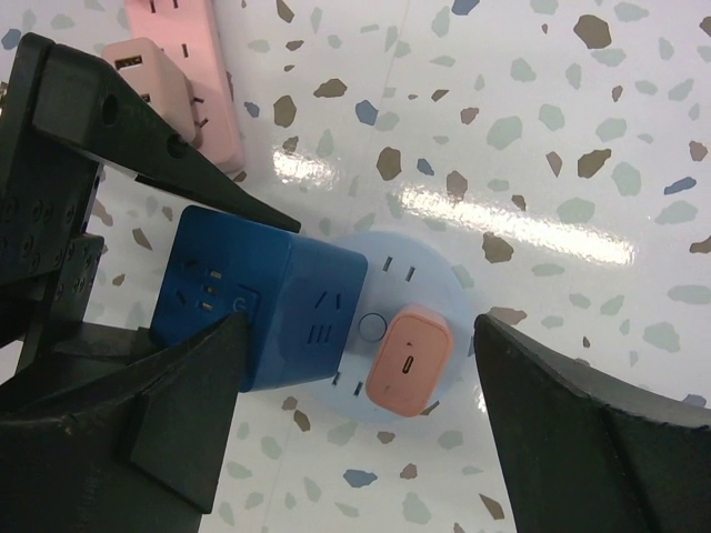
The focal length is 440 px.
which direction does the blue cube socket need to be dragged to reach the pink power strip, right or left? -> left
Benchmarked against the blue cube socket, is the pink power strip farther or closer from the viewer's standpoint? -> farther
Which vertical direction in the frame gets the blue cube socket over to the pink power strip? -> up
